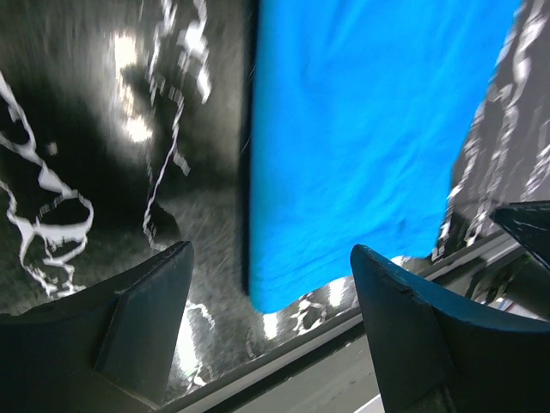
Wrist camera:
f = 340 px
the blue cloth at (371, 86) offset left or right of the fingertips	5.1 centimeters to the right
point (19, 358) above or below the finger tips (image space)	below
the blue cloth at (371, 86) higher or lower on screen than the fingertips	higher
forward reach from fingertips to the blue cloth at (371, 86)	8.1 centimeters
